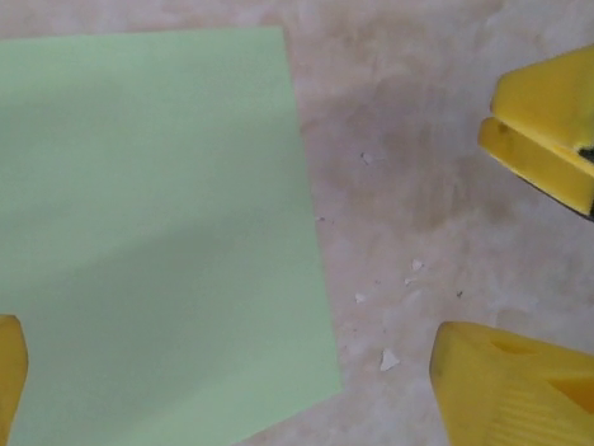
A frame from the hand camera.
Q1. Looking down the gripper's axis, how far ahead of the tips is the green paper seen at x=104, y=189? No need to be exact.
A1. 12 centimeters.

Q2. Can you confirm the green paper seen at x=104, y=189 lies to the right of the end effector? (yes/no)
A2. no

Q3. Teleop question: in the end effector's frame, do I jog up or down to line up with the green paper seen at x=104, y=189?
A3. Down.

